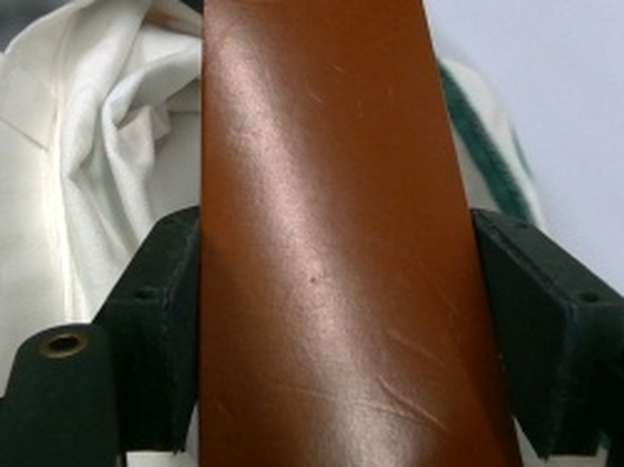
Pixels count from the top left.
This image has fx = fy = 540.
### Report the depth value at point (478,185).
Approximately 17.9 cm.

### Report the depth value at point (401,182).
Approximately 9.8 cm.

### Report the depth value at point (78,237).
Approximately 18.1 cm.

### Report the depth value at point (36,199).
Approximately 19.2 cm.

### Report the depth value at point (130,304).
Approximately 6.9 cm.

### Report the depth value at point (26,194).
Approximately 19.0 cm.

